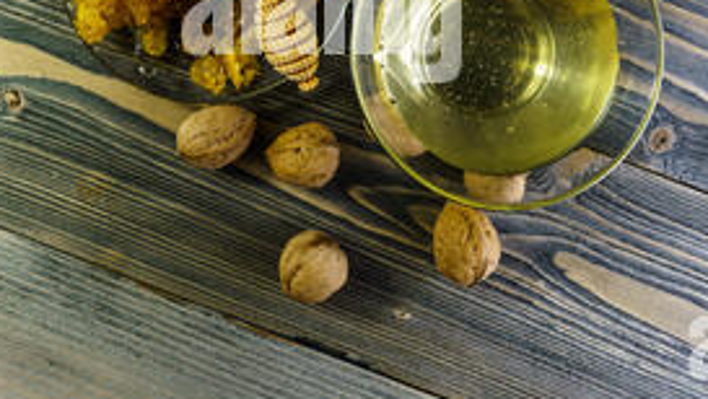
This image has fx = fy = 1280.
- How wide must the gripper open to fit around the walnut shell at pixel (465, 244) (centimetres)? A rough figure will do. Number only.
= 3
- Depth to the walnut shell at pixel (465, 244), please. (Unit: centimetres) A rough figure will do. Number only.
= 62
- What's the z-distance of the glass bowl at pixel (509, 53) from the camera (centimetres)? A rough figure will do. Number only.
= 58
